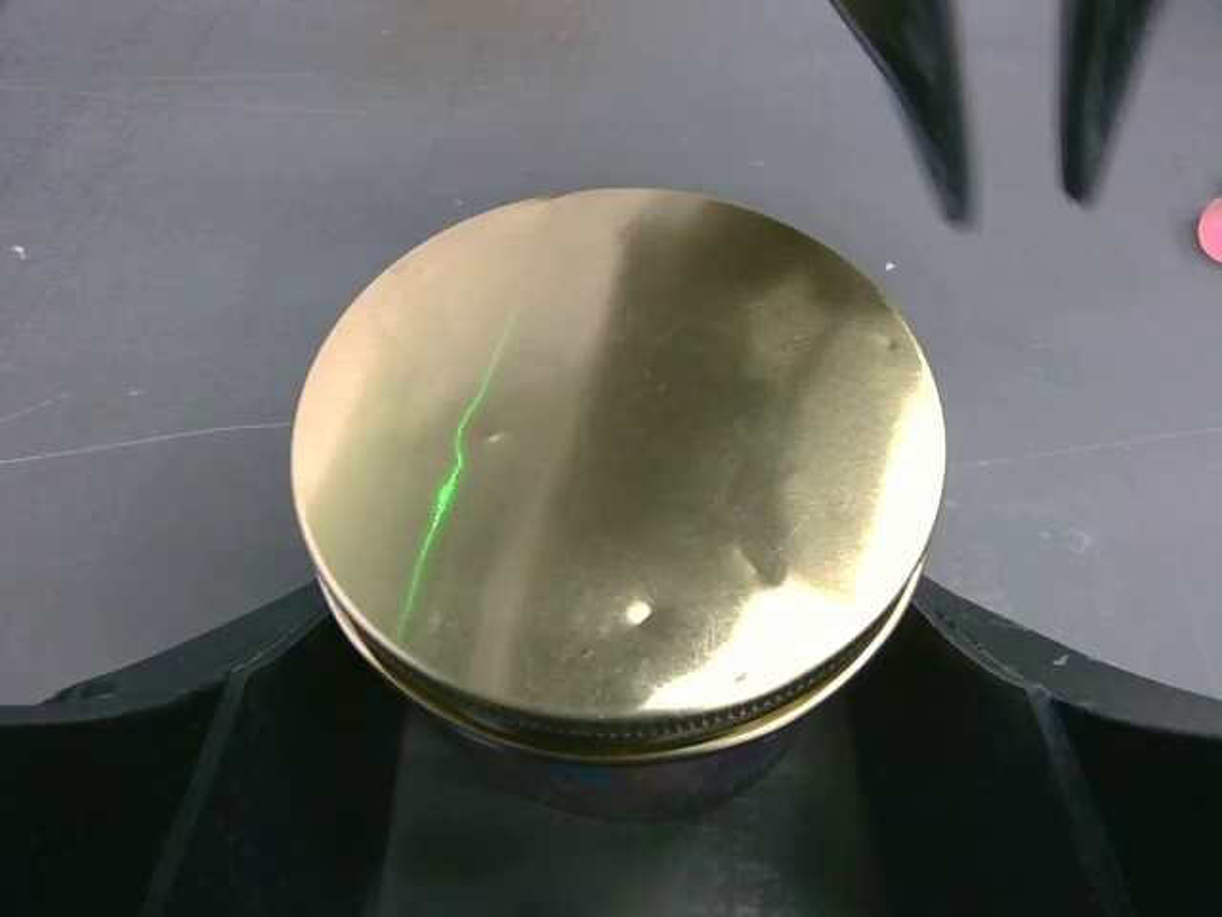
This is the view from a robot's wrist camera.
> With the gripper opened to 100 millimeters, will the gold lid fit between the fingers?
yes
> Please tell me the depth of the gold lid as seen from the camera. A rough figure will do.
about 89 millimeters
